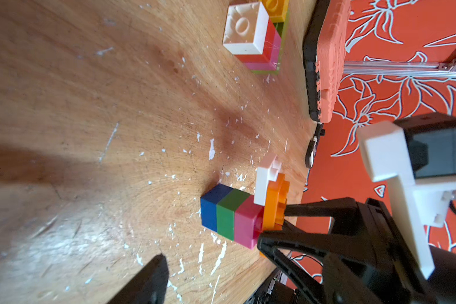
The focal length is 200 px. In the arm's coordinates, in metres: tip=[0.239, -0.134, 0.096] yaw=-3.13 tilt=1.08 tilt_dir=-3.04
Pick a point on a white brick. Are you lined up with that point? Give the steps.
White brick: at (265, 180)
Where the gripper would land, going straight down: (137, 211)
Offset right in the picture ≈ 0.066 m
Offset up in the picture ≈ 0.005 m
Picture right, in the arm's axes = (cos(yaw), sin(yaw)) = (cos(-3.13), sin(-3.13)) = (-1.000, -0.012)
Picture up, in the arm's axes = (-sin(yaw), cos(yaw)) = (0.012, -1.000)
Move = offset right × picture right + offset up × picture up = 0.066 × (-1.000, -0.012) + 0.005 × (0.012, -1.000) = (-0.066, -0.006) m
Goal = tip + move = (0.239, -0.134) + (-0.066, -0.006) = (0.173, -0.140) m
Distance to move = √((-0.066)² + (-0.006)²) = 0.066 m
Lined up (within 0.02 m)? 0.066 ≥ 0.02, so no
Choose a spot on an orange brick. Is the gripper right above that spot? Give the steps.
Orange brick: at (276, 202)
Where the gripper would land, going straight down: (137, 211)
Offset right in the picture ≈ 0.068 m
Offset up in the picture ≈ -0.012 m, ignoring height (the point only appears above the landing spot because of the viewpoint)
Picture right, in the arm's axes = (cos(yaw), sin(yaw)) = (cos(-3.13), sin(-3.13)) = (-1.000, -0.012)
Picture up, in the arm's axes = (-sin(yaw), cos(yaw)) = (0.012, -1.000)
Move = offset right × picture right + offset up × picture up = 0.068 × (-1.000, -0.012) + (-0.012) × (0.012, -1.000) = (-0.068, 0.011) m
Goal = tip + move = (0.239, -0.134) + (-0.068, 0.011) = (0.171, -0.123) m
Distance to move = √((-0.068)² + 0.011²) = 0.069 m
Lined up (within 0.02 m)? 0.069 ≥ 0.02, so no
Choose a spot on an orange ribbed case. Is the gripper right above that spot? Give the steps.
Orange ribbed case: at (329, 50)
Where the gripper would land, going straight down: (137, 211)
Offset right in the picture ≈ 0.369 m
Offset up in the picture ≈ 0.108 m
Picture right, in the arm's axes = (cos(yaw), sin(yaw)) = (cos(-3.13), sin(-3.13)) = (-1.000, -0.012)
Picture up, in the arm's axes = (-sin(yaw), cos(yaw)) = (0.012, -1.000)
Move = offset right × picture right + offset up × picture up = 0.369 × (-1.000, -0.012) + 0.108 × (0.012, -1.000) = (-0.368, -0.112) m
Goal = tip + move = (0.239, -0.134) + (-0.368, -0.112) = (-0.129, -0.246) m
Distance to move = √((-0.368)² + (-0.112)²) = 0.385 m
Lined up (within 0.02 m)? 0.385 ≥ 0.02, so no
